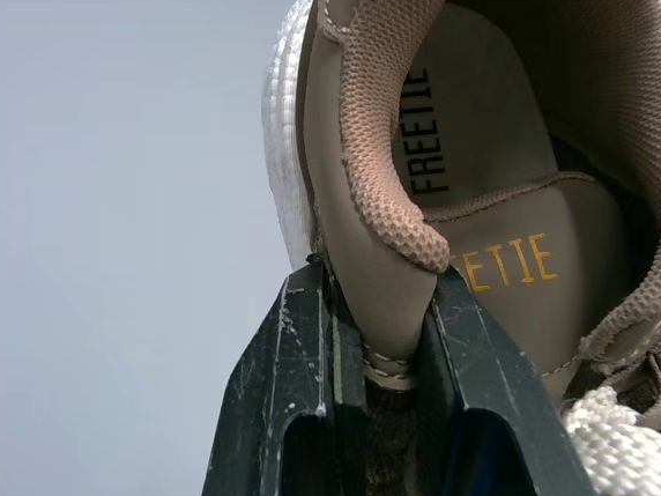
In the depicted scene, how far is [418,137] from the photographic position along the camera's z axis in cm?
11.1

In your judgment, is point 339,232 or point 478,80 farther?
point 478,80

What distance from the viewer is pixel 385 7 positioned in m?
0.07

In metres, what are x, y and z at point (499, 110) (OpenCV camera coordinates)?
(0.042, -0.034, 0.112)

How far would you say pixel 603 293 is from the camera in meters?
0.09

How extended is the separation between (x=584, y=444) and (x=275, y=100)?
8.7 centimetres

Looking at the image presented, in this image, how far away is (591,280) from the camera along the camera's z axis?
0.09 meters

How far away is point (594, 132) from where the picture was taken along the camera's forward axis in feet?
0.34

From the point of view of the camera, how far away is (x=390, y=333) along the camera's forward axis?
0.07 meters

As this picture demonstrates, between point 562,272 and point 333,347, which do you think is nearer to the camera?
point 333,347

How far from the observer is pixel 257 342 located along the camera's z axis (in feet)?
0.22

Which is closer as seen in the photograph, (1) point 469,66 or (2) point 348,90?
(2) point 348,90

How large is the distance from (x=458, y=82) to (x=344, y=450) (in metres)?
0.09

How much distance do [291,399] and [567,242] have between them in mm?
69

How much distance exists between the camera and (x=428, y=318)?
0.07 meters

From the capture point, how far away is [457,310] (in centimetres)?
6.9

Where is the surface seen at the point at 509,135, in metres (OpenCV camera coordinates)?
(0.044, -0.028, 0.112)

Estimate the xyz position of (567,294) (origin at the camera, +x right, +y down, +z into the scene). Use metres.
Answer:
(0.048, 0.009, 0.093)

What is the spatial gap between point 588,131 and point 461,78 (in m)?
0.03

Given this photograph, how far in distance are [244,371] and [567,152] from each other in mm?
93
